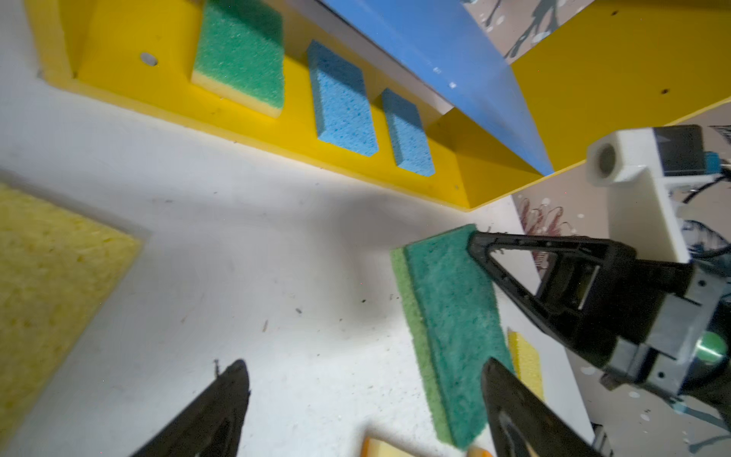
(1) Would you say the green sponge at (x=240, y=56) or the spot at (x=509, y=411) is farther from the camera?
[A] the spot at (x=509, y=411)
[B] the green sponge at (x=240, y=56)
Solution: B
(2) Is the spot at (x=508, y=372) at a shallower depth than the spot at (x=121, y=203)?
[A] No
[B] Yes
Solution: B
(3) how far away is the spot at (x=301, y=120) from the camera in this shot
[A] 10.4 inches
[B] 6.2 inches
[C] 17.5 inches
Solution: A
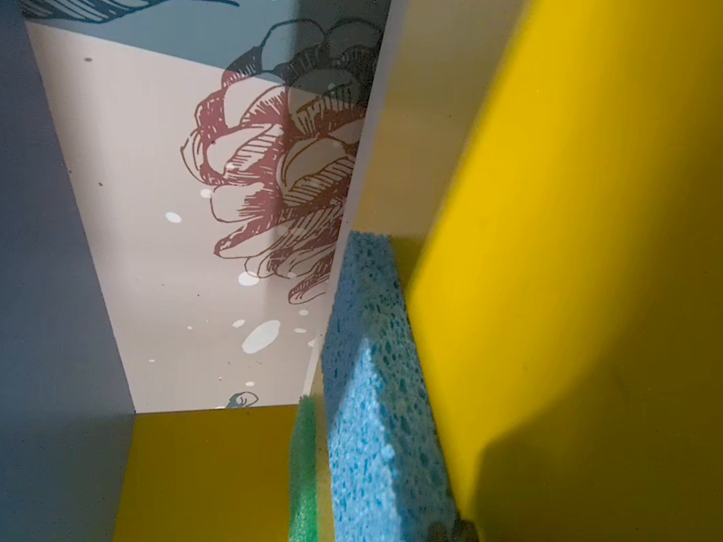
(4) Would you say the spot at (x=613, y=137) or the shelved blue sponge at (x=374, y=446) is farther from the camera?
[A] the shelved blue sponge at (x=374, y=446)
[B] the spot at (x=613, y=137)
Solution: A
(5) Is the spot at (x=108, y=121) at a shallower depth than the spot at (x=357, y=252)?
[A] No
[B] Yes
Solution: A
(6) how far away is the spot at (x=72, y=510) from the camera in this shot
[A] 20.0 inches
[B] 9.8 inches
[C] 83.8 inches
[D] 40.9 inches
Solution: B
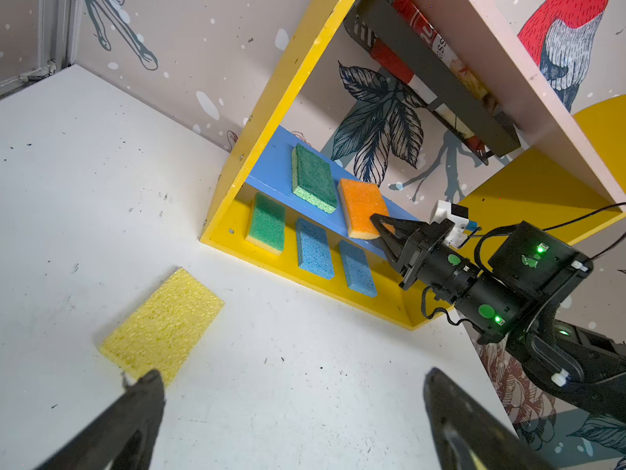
(7) Would you say the orange-and-yellow sponge at (x=362, y=205) or the yellow sponge at (x=162, y=326) is farther from the camera?
[A] the yellow sponge
[B] the orange-and-yellow sponge
Solution: B
(8) Is the spot at (x=212, y=360) at a shallower depth than the spot at (x=309, y=374)?
[A] No
[B] Yes
Solution: B
(9) how far away is the spot at (x=461, y=428) from the camera in this shot
[A] 0.8 inches
[B] 1.6 inches
[C] 3.1 inches
[D] 0.4 inches
Solution: C
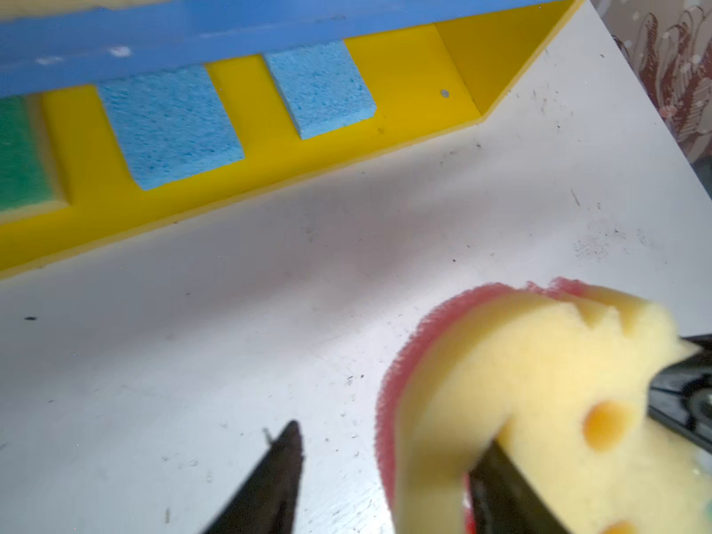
(10) Would you say the spot at (x=212, y=115) or the spot at (x=657, y=516) is farther from the camera?
[A] the spot at (x=657, y=516)
[B] the spot at (x=212, y=115)
Solution: B
(11) Is the spot at (x=359, y=119) at a shallower depth than the spot at (x=434, y=477)?
[A] Yes
[B] No
Solution: B
(12) how far away is the spot at (x=201, y=516) from the camera in this shot
[A] 13.5 inches
[B] 8.4 inches
[C] 21.9 inches
Solution: B
